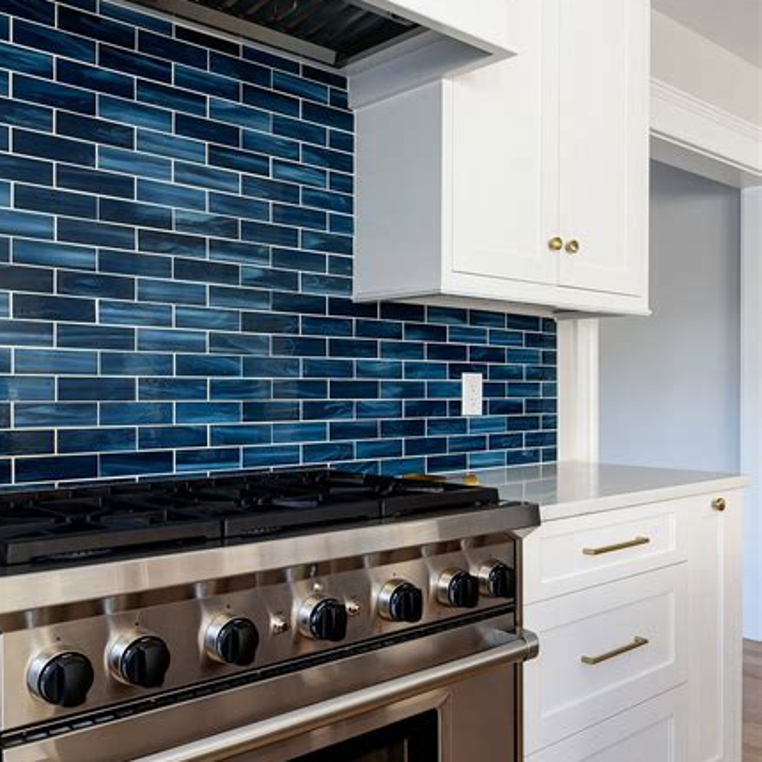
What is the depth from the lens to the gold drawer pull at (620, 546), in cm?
194.6
